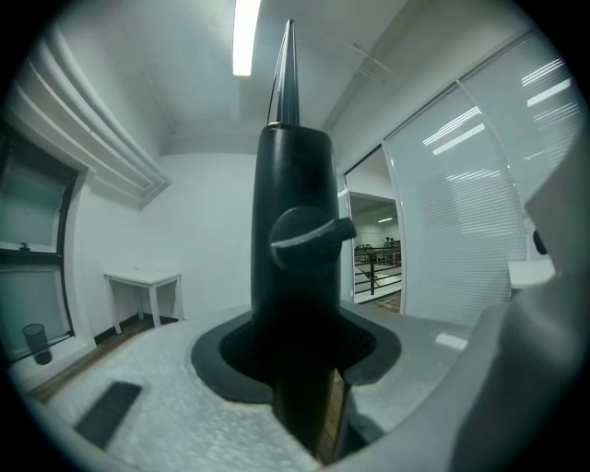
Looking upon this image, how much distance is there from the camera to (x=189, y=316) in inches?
58.40

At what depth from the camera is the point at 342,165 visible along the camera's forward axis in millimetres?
2312

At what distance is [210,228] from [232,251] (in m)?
0.438

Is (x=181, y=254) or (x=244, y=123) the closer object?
(x=181, y=254)

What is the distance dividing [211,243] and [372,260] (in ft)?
9.380

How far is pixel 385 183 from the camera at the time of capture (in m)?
2.825

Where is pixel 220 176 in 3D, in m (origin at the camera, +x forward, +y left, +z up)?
(1.803, 1.091, 0.840)

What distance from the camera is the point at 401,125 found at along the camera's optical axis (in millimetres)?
1121

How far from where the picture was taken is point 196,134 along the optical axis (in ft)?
5.940

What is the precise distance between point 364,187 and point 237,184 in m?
2.411

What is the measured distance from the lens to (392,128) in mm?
1226

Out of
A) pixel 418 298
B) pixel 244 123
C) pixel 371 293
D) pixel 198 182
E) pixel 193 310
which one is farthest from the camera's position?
pixel 371 293

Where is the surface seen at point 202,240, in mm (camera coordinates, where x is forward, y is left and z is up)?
(1658, 1247, -81)

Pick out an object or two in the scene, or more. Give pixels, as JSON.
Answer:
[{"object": "rounded knob", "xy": [309, 234]}]

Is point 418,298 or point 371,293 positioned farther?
point 371,293

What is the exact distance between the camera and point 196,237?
164.2 cm

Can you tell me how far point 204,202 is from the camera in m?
1.711

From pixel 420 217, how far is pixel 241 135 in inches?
110.89
